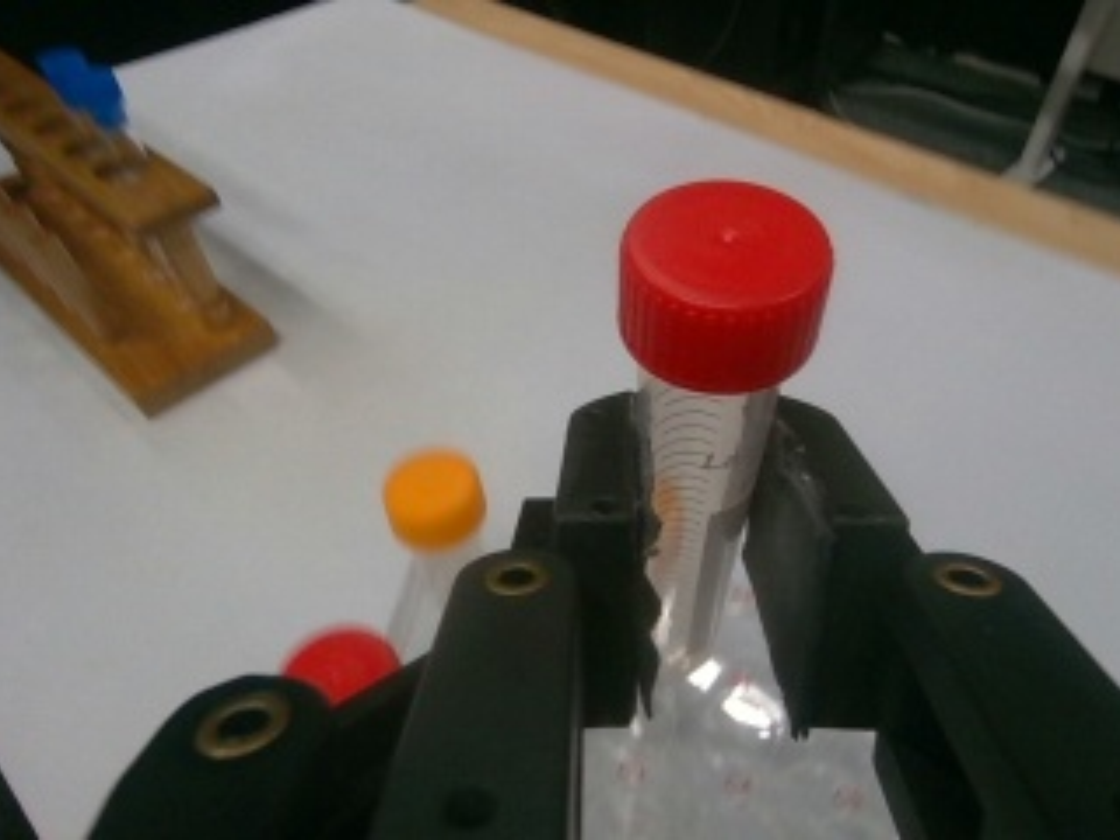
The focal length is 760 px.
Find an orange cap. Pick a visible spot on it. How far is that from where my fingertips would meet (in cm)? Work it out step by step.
Where the fingertips would meet: at (681, 463), depth ≈ 11.2 cm
Orange cap: at (435, 488), depth ≈ 16.1 cm
Ahead = object depth - fingertip depth = 16.1 - 11.2 = 4.9 cm
Right of the fingertips ≈ -4.8 cm
Down from the fingertips ≈ 0.8 cm
Distance = √(ahead² + right² + down²) = √(4.9² + (-4.8)² + 0.8²) = 6.9 cm
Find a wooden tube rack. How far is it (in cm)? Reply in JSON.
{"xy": [124, 295], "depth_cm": 37.7}
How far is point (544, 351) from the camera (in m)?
0.371
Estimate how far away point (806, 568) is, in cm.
7.7
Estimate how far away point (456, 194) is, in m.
0.469
